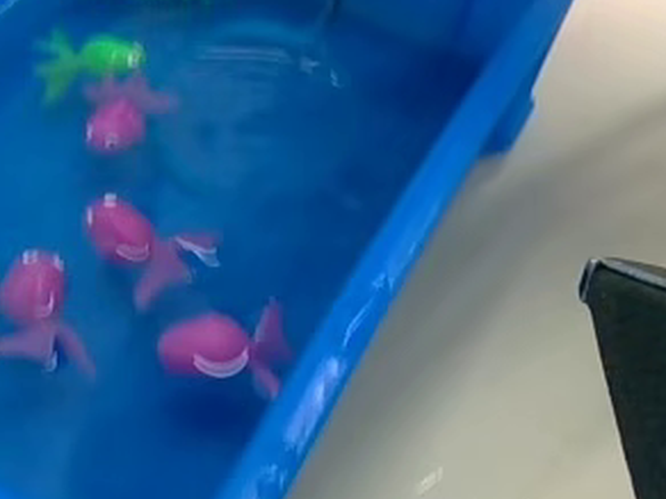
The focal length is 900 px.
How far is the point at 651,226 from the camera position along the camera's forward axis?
37.1 cm

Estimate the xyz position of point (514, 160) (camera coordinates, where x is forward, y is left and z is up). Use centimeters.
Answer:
(37.8, -7.2, 3.6)

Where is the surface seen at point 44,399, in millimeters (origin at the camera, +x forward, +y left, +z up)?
(233, 78, -40)

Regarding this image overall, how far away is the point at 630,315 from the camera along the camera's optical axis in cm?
9.5

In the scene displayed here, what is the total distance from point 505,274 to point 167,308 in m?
0.129

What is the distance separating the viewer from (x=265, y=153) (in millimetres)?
325

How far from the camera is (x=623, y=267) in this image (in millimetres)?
98

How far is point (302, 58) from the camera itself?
0.371 meters

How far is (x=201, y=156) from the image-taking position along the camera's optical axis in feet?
1.037

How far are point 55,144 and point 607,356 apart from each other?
0.799 ft

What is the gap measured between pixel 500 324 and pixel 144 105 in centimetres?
14.9

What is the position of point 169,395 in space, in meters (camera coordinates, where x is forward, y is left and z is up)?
(0.242, 0.045, -0.040)

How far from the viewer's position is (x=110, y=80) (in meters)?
0.332

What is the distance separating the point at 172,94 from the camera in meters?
0.338

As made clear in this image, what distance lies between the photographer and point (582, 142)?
0.402 m
